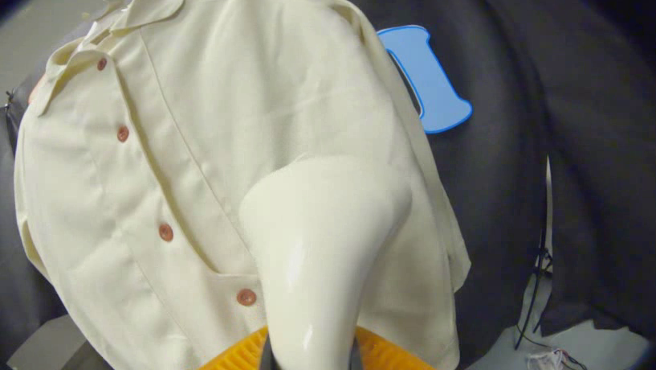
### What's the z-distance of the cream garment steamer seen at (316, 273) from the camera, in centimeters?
10.4 cm

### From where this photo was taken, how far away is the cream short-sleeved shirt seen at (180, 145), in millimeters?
163 mm

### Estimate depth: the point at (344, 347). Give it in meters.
0.094 m

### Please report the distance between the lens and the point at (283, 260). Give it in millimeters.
110 mm

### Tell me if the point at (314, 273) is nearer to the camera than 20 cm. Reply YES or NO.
YES

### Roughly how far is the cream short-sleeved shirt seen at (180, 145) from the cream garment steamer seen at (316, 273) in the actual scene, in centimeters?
13.8 cm

